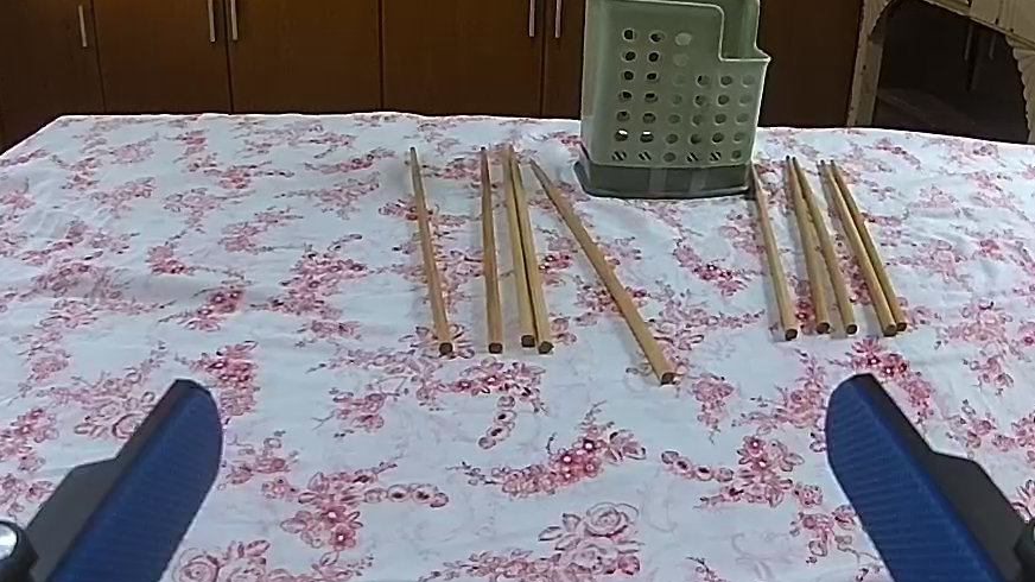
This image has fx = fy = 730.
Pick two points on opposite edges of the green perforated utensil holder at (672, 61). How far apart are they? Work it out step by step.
Physical size ≈ 13.1 cm
Opposite edges: (582, 89), (760, 96)
Size in pixels = sqrt((760 - 582)^2 + (96 - 89)^2) = 178 px
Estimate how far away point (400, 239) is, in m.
0.455
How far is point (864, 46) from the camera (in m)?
1.615
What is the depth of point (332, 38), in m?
1.638
